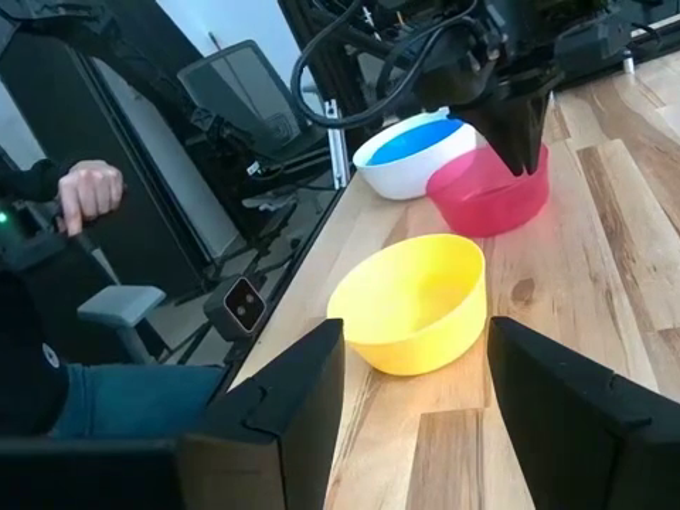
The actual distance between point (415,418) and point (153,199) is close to 107.3 in.
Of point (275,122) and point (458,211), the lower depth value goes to point (458,211).
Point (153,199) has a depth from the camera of 107.9 in.
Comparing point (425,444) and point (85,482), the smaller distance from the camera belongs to point (85,482).
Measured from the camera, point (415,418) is 11.4 in away.
